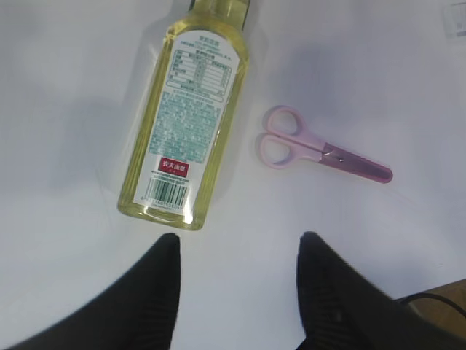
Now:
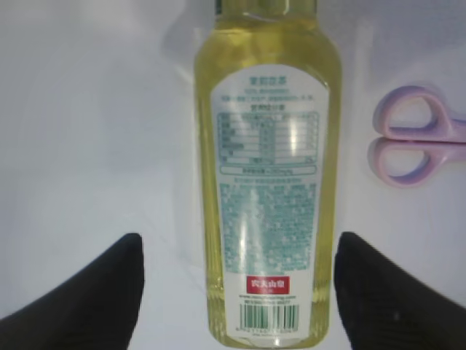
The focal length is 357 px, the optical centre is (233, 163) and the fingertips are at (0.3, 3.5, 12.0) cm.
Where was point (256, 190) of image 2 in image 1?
[184, 100]
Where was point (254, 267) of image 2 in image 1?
[168, 151]
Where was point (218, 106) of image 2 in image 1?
[177, 45]
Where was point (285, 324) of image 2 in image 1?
[176, 201]
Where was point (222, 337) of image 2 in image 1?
[127, 206]
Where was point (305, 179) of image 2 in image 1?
[215, 103]
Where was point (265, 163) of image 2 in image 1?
[195, 85]
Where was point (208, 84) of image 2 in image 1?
[176, 32]
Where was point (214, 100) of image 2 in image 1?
[176, 42]
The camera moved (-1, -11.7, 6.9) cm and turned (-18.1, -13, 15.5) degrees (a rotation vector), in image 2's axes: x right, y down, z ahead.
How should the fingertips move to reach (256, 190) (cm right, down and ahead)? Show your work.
Same point in image 1: (184, 100)
Lens distortion: small
Corrected for the turn = (184, 100) rotated by (18.1, 13, -15.5) degrees = (231, -19)
Shift in y = -19 − 190 = -209 px
Pixels from centre = -19 − 163 = -182 px
Depth = (focal length × move down − pixels from centre × move ahead) / shift = (357 × (-11.7) − (-182) × 6.9) / (-209) = (-4176.9 − (-1255.8)) / (-209) = -2921.1 / (-209) = 14.0 cm
Right of the camera = (x − centre x) × depth / focal length = (256 − 233) × 14.0 / 357 = 0.9 cm
Down from the camera = (y − centre y) × depth / focal length = (190 − 163) × 14.0 / 357 = 1.1 cm
From the fingertips = (right, down, depth) − fingertips = (0.9, 1.1, 14.0) − (0.3, 3.5, 12.0) = (0.6, -2.4, 2.0) cm
Between the fingers? no
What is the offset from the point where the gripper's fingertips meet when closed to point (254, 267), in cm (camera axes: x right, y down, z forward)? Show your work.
Same point in image 1: (168, 151)
Lens distortion: small
Corrected for the turn = (168, 151) rotated by (18.1, 13, -15.5) degrees = (231, 43)
Shift in y = 43 − 267 = -224 px
Pixels from centre = 43 − 163 = -120 px
Depth = (focal length × move down − pixels from centre × move ahead) / shift = (357 × (-11.7) − (-120) × 6.9) / (-224) = (-4176.9 − (-828)) / (-224) = -3348.9 / (-224) = 15.0 cm
Right of the camera = (x − centre x) × depth / focal length = (254 − 233) × 15.0 / 357 = 0.9 cm
Down from the camera = (y − centre y) × depth / focal length = (267 − 163) × 15.0 / 357 = 4.4 cm
From the fingertips = (right, down, depth) − fingertips = (0.9, 4.4, 15.0) − (0.3, 3.5, 12.0) = (0.6, 0.9, 3.0) cm
Between the fingers? no
